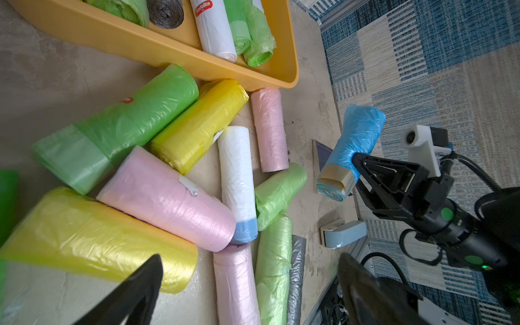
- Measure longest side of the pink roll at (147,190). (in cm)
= 12.5
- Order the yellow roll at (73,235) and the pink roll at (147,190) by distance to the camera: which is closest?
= yellow roll
